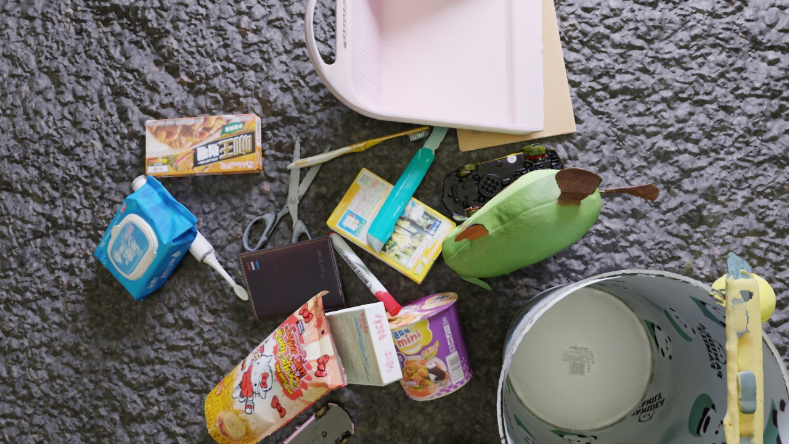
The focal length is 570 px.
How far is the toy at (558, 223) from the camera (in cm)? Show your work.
Edges: (470, 282), (652, 184)
True size across the view ≈ 22.5 cm
Size in the image = √((652 - 470)² + (282 - 184)²) = 207 px
Distance = focal length · true size / size in the image = 570 · 22.5 / 207 = 62.0 cm
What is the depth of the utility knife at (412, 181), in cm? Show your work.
Edges: (439, 127), (371, 247)
True size across the view ≈ 17.1 cm
Size in the image = √((439 - 371)² + (247 - 127)²) = 138 px
Distance = focal length · true size / size in the image = 570 · 17.1 / 138 = 70.6 cm
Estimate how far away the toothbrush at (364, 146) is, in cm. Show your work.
Edges: (287, 166), (428, 131)
True size across the view ≈ 18.8 cm
Size in the image = √((428 - 287)² + (166 - 131)²) = 145 px
Distance = focal length · true size / size in the image = 570 · 18.8 / 145 = 73.9 cm
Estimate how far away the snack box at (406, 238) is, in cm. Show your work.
Edges: (344, 195), (439, 255)
True size across the view ≈ 14.1 cm
Size in the image = √((439 - 344)² + (255 - 195)²) = 112 px
Distance = focal length · true size / size in the image = 570 · 14.1 / 112 = 71.8 cm
